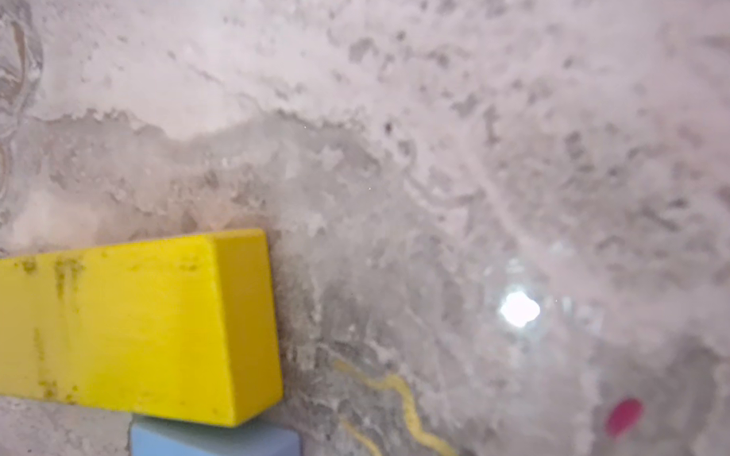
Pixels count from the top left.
Let me know the depth of the yellow block at 117,331. (in centimetres) Digits only. -> 9.0
Which of point 559,173 and point 137,63 is at the greater distance from the camera? -> point 137,63
What's the camera's distance to point 504,314 in centimetres? Digits only. -> 7.5
depth from camera for point 279,297
(in centimetres) Digits only. -> 9.2
At what distance from the camera does point 63,262 appear in centimetres? Digits only. -> 9.6
